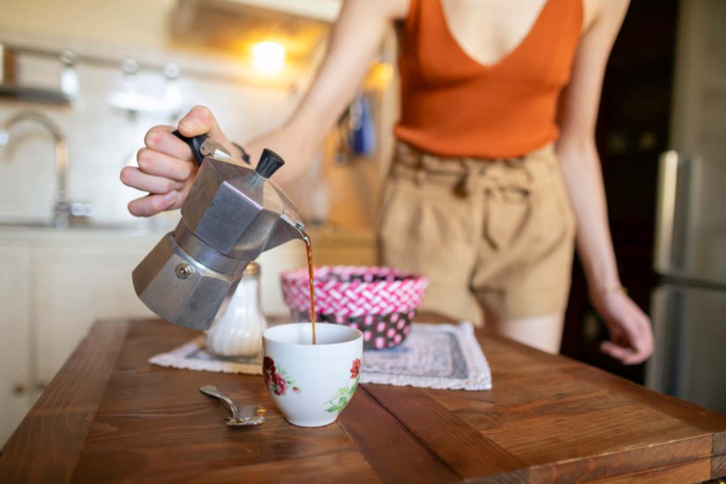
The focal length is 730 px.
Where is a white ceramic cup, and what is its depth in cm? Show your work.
Pixel: (311, 370)
Edges: (305, 426), (317, 323)
Size in the image = sqrt((317 - 305)^2 + (426 - 323)^2) = 104 px
Real size: about 8.7 cm
Distance = focal length * real size / size in the image = 730 * 8.7 / 104 = 61.1 cm
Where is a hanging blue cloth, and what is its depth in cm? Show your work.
Pixel: (362, 127)
Edges: (359, 94), (363, 155)
Size in the image = sqrt((363 - 359)^2 + (155 - 94)^2) = 61 px
Real size: about 20.2 cm
Distance = focal length * real size / size in the image = 730 * 20.2 / 61 = 241.7 cm
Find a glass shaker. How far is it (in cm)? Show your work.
Pixel: (239, 319)
Edges: (228, 356), (258, 263)
Size in the image = sqrt((258 - 228)^2 + (356 - 263)^2) = 98 px
Real size: about 10.6 cm
Distance = focal length * real size / size in the image = 730 * 10.6 / 98 = 79.0 cm
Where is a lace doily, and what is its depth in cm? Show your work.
Pixel: (387, 365)
Edges: (149, 362), (486, 359)
Size in the image = sqrt((486 - 149)^2 + (362 - 359)^2) = 337 px
Real size: about 36.3 cm
Distance = focal length * real size / size in the image = 730 * 36.3 / 337 = 78.6 cm
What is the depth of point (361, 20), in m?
0.969
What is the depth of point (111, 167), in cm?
216.0
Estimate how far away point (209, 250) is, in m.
0.622
